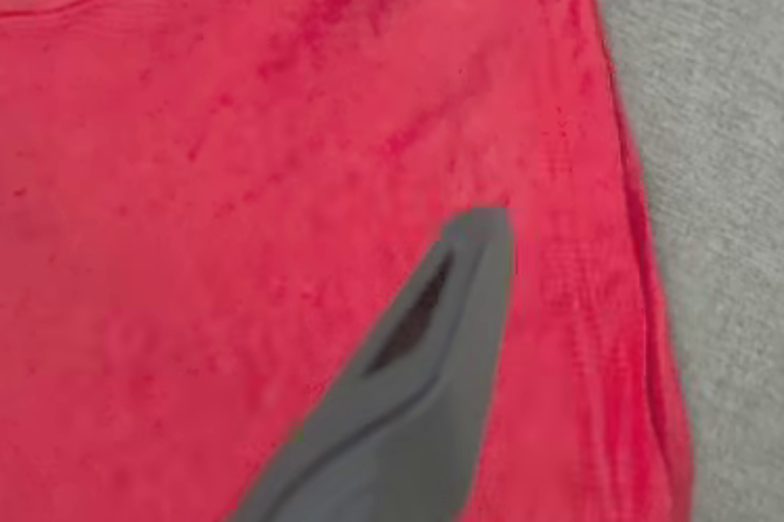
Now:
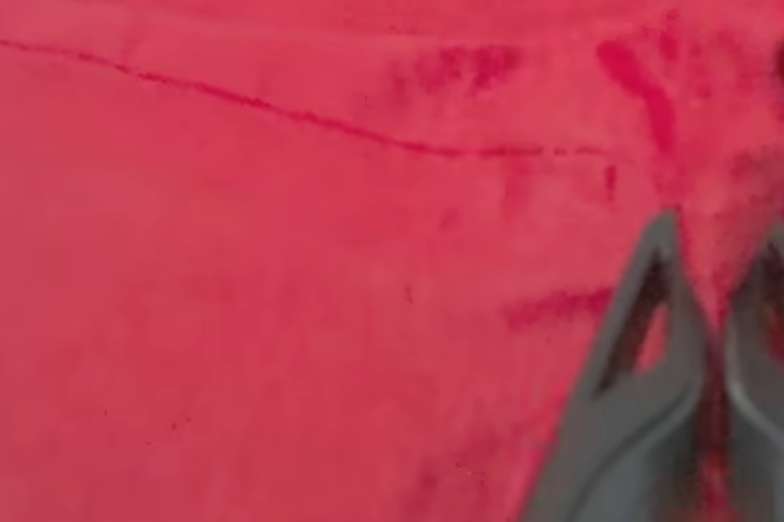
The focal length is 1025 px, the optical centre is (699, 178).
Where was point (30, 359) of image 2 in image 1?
[135, 416]
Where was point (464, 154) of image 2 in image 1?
hidden
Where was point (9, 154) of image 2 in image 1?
[126, 276]
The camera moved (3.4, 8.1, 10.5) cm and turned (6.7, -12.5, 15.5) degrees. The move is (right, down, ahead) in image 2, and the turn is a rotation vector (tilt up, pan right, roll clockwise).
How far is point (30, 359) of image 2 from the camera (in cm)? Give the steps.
Same point in image 1: (135, 416)
Lens distortion: too large to triangulate
Depth ~ 13.0 cm
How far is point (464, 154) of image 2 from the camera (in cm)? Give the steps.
Same point in image 1: hidden, so can't triangulate
Depth ~ 12.5 cm
